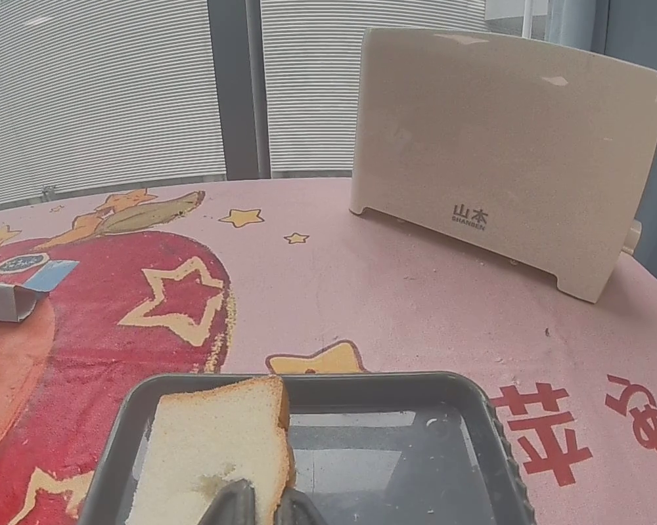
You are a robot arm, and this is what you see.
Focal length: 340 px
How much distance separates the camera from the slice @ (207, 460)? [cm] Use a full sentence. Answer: Relative to the camera, the slice @ (207, 460) sits at a depth of 8.4 centimetres.
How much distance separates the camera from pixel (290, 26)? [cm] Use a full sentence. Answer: Relative to the camera, pixel (290, 26) sits at a depth of 63.6 centimetres.
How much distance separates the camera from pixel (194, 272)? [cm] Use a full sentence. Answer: Relative to the camera, pixel (194, 272) sits at a depth of 23.2 centimetres.
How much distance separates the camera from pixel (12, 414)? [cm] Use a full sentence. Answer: Relative to the camera, pixel (12, 414) sits at a depth of 11.6 centimetres.
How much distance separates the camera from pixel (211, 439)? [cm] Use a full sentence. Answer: Relative to the camera, pixel (211, 439) sits at a depth of 8.9 centimetres.
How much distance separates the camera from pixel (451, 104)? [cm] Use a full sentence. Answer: Relative to the camera, pixel (451, 104) sits at a depth of 23.6 centimetres.
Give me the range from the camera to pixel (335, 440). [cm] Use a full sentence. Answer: The distance from the camera to pixel (335, 440) is 12.8 centimetres.
